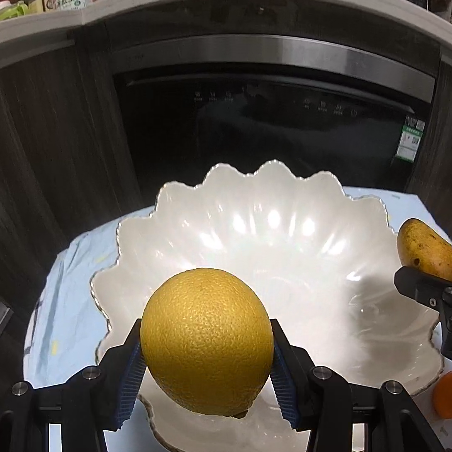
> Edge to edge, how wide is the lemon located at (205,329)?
Approx. 4.8 cm.
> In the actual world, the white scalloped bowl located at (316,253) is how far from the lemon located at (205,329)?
Approx. 21.4 cm.
